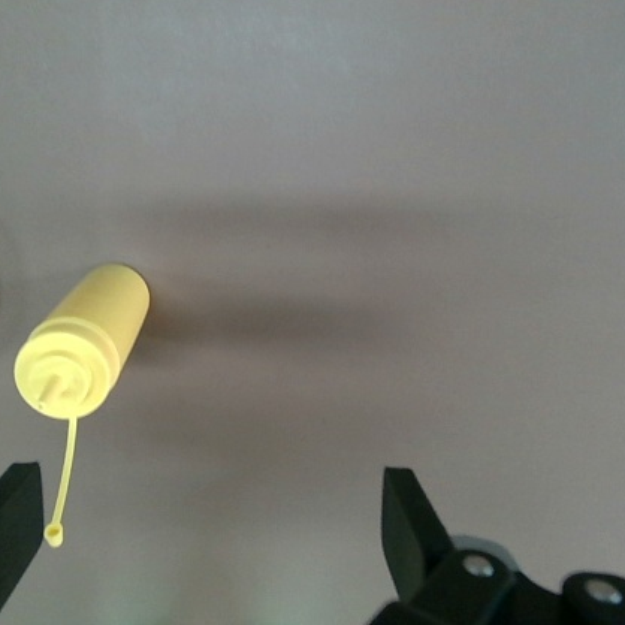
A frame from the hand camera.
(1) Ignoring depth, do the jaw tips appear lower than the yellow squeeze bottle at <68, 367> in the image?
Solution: yes
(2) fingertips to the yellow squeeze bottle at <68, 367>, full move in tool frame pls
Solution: left by 0.105 m, down by 0.025 m, forward by 0.197 m
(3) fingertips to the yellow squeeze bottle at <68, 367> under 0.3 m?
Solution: yes
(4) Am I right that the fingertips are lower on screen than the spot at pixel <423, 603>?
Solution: no
